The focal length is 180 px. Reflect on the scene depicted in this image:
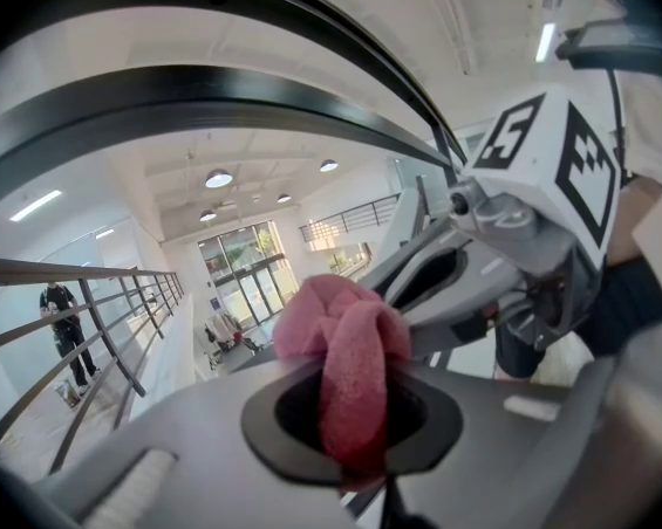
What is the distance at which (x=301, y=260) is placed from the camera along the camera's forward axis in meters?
7.597

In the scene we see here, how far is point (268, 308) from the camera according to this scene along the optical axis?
744.0 cm

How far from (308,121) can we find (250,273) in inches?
301.98

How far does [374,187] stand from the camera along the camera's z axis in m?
5.284

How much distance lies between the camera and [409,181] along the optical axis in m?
4.780

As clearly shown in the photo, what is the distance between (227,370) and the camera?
4.538 metres

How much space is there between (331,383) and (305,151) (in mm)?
5825

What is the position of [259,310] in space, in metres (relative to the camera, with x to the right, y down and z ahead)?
(-3.074, 1.976, 7.206)

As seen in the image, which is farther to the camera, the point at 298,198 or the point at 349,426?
the point at 298,198

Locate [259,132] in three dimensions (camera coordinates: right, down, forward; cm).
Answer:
(-165.3, -297.4, 332.9)

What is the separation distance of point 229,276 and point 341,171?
226.71 inches

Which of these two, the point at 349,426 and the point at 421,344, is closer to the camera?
the point at 349,426

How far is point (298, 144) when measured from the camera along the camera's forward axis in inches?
168.54

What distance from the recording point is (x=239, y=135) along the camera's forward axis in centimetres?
313.1

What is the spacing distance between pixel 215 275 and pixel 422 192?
7455 millimetres

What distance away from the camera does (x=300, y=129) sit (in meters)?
0.133

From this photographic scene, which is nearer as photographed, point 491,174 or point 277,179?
point 491,174
